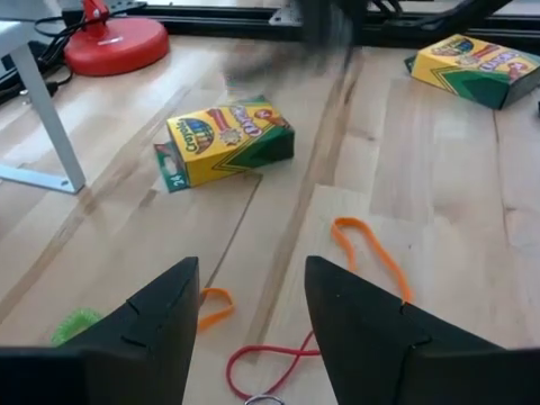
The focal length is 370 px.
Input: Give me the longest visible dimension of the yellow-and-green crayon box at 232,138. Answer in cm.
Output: approx. 12.3 cm
